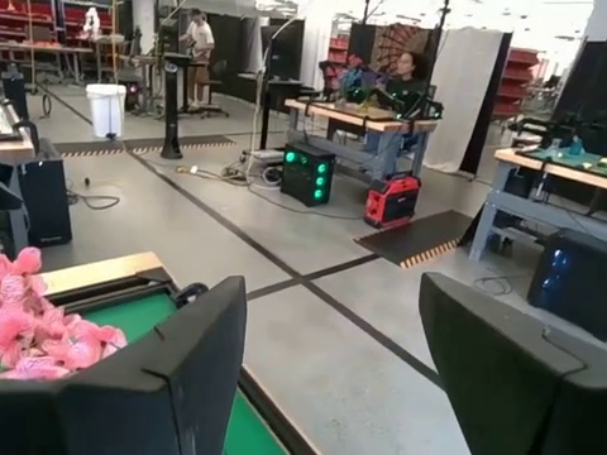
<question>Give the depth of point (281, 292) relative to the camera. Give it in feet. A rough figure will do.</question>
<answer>Depth: 8 ft.</answer>
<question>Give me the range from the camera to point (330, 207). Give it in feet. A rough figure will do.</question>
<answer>About 12 ft from the camera.</answer>
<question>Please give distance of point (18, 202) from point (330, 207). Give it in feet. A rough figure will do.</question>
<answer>About 11 ft apart.</answer>
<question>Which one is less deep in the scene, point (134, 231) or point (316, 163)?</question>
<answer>Point (134, 231) is closer.</answer>
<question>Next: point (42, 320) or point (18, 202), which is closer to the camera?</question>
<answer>Going with point (42, 320).</answer>
